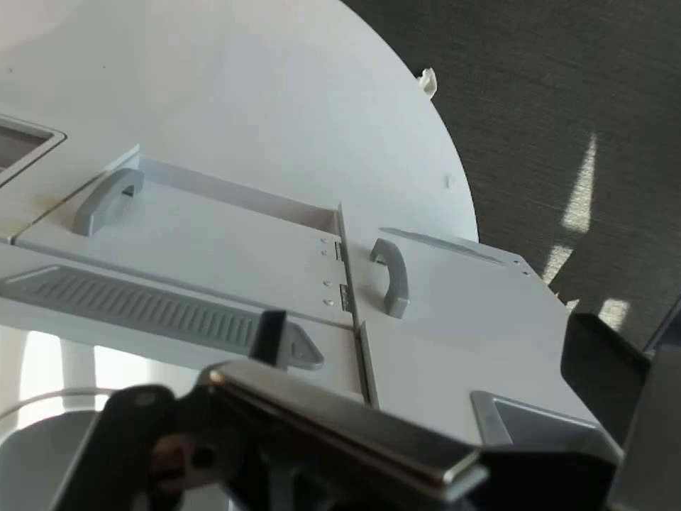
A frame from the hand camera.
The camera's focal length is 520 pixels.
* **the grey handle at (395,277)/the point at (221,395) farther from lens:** the grey handle at (395,277)
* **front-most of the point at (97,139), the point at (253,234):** the point at (253,234)
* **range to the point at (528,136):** 141.2 cm
